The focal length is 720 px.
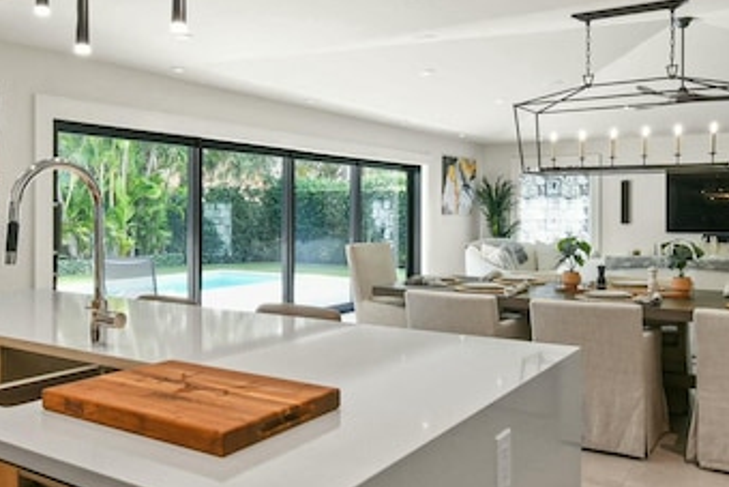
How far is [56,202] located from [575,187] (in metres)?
7.74

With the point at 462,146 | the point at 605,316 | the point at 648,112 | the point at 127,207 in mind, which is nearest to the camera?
the point at 605,316

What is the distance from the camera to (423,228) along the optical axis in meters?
9.61

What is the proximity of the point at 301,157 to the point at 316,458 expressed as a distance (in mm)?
6527

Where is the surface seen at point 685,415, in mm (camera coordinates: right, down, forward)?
(1875, 998, 4273)

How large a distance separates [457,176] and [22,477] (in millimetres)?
9567

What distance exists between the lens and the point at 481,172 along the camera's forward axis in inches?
443

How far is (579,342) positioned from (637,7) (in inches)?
72.8

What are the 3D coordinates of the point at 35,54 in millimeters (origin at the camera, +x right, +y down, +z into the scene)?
(-2130, -1224, 4559)

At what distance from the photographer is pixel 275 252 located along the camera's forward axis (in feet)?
23.6

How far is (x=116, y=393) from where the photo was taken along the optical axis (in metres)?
1.29

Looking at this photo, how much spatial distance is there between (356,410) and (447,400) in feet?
0.58

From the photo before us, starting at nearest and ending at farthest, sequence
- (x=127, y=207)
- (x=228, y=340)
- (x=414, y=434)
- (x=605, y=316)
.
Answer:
1. (x=414, y=434)
2. (x=228, y=340)
3. (x=605, y=316)
4. (x=127, y=207)

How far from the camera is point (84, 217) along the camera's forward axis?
5035 mm

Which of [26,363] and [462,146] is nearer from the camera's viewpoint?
[26,363]

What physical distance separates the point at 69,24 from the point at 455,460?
142 inches

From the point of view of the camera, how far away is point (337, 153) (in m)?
7.78

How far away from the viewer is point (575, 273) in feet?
14.7

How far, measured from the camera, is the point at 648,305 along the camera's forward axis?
3839 mm

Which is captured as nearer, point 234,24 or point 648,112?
point 234,24

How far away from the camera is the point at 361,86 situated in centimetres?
638

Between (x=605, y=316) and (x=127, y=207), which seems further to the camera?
(x=127, y=207)

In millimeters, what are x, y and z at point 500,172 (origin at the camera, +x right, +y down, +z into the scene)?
(2121, -1117, 11175)
